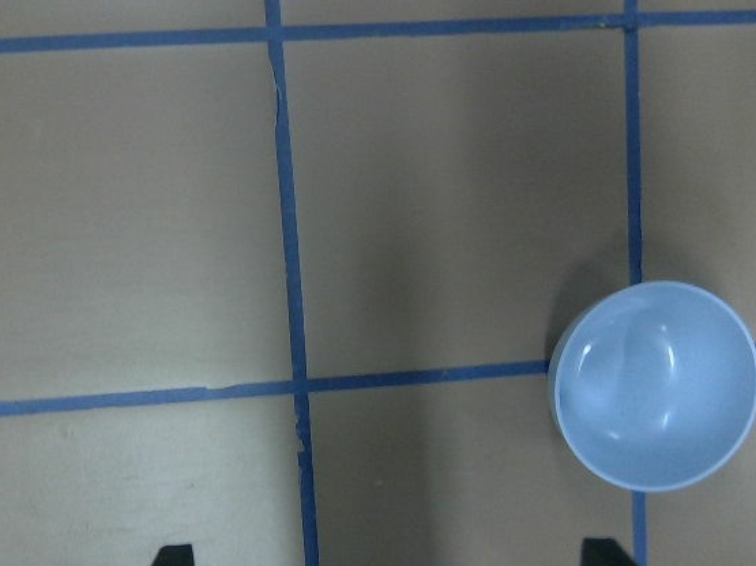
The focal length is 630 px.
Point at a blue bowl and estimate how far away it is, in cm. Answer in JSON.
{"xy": [655, 370], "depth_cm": 44.8}
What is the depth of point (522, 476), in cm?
45.5
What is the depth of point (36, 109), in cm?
41.2
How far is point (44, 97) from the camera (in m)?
0.41
